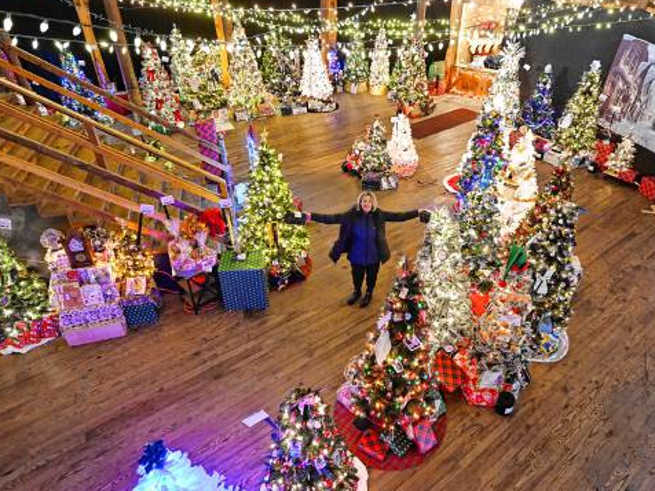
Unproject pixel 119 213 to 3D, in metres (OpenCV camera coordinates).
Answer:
(-3.07, -0.46, 7.23)

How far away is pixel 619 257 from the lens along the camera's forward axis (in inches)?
296

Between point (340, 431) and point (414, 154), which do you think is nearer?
point (340, 431)

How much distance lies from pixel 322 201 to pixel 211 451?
529 centimetres

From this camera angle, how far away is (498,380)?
5058 millimetres

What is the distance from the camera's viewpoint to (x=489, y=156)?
6574 millimetres

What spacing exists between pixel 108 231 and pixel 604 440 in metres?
6.86

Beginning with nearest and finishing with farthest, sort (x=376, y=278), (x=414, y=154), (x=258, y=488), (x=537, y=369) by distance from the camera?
(x=258, y=488) < (x=537, y=369) < (x=376, y=278) < (x=414, y=154)

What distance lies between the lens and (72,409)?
207 inches

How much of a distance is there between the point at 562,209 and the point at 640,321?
282 centimetres

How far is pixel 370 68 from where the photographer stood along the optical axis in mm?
14198

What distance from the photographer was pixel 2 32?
7.82 m

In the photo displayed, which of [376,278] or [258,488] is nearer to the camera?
[258,488]

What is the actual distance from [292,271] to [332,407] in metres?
2.37

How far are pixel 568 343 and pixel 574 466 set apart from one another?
6.03 ft

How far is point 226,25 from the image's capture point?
12746 mm

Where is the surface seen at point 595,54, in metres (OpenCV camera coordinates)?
(6.29, -4.46, 10.68)

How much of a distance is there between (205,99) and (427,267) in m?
9.26

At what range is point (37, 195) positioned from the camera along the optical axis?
6.35 m

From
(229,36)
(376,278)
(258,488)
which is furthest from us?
(229,36)

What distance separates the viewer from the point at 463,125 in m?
12.6

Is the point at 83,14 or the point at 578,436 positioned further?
the point at 83,14

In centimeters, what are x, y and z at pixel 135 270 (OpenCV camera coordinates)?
(-255, 35, 648)
